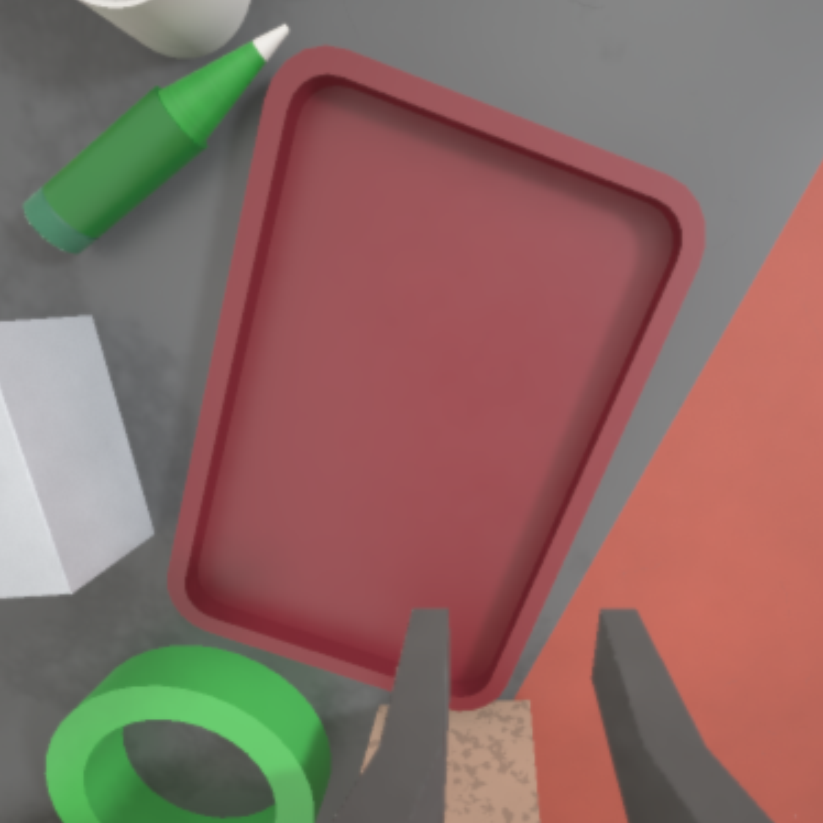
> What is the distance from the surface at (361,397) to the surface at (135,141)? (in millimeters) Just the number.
92
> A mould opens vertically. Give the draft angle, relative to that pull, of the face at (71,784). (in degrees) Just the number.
89
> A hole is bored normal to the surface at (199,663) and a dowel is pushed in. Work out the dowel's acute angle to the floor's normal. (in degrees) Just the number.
90
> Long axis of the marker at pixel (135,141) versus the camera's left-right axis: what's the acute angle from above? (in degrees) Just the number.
34
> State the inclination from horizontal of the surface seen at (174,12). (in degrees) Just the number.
90
